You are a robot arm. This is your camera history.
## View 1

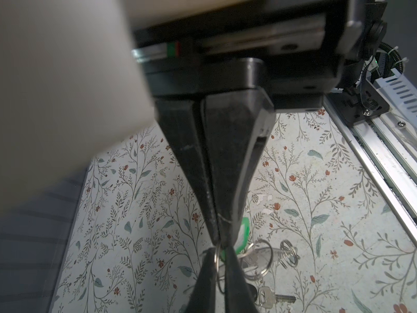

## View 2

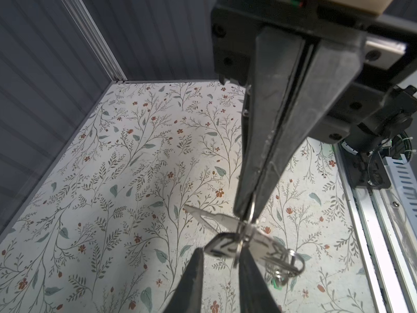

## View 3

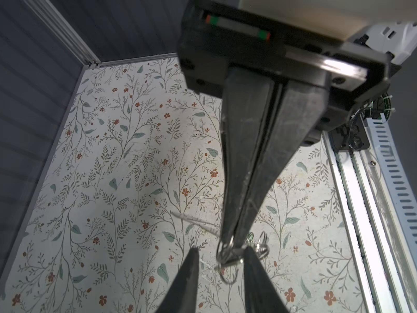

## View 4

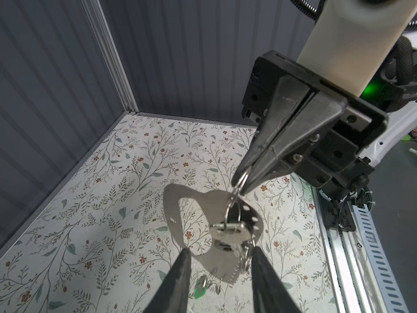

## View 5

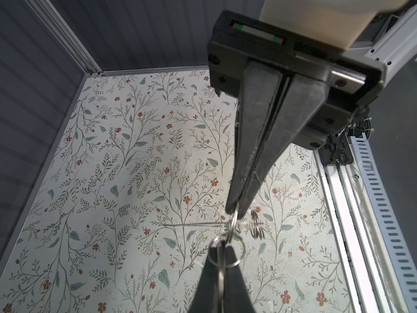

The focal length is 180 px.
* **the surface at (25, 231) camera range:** 43.7 cm.
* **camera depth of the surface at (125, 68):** 70.1 cm.
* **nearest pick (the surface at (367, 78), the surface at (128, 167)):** The surface at (367, 78).
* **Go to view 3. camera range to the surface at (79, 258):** 39.3 cm.
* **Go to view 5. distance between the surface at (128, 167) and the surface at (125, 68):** 42.6 cm.
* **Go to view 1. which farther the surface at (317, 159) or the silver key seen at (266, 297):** The surface at (317, 159).
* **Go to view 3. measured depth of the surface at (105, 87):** 57.8 cm.
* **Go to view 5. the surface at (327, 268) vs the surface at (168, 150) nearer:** The surface at (327, 268).
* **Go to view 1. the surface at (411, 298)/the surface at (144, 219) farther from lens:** The surface at (144, 219).
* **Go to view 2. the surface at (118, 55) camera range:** 67.6 cm.
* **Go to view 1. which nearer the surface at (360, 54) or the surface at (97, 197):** The surface at (360, 54).
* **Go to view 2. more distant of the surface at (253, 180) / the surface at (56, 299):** The surface at (56, 299).
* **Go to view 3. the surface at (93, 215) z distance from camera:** 42.3 cm.
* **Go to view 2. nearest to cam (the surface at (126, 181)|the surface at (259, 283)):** The surface at (259, 283).
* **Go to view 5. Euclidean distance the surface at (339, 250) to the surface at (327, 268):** 4.3 cm.
